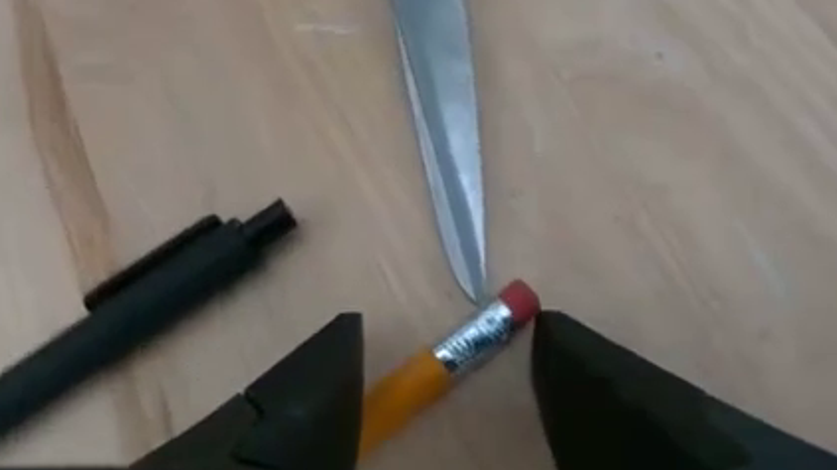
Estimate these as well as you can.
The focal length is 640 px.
From the current fingertip position, the black pen at pixel (66, 373) is reached by moving 63 mm to the left, 3 mm down and 6 mm back.
Lining my fingers up with the orange pencil at pixel (419, 379) takes a sideways move of 5 mm to the left.
The camera sees the orange pencil at pixel (419, 379) at a depth of 99 mm.
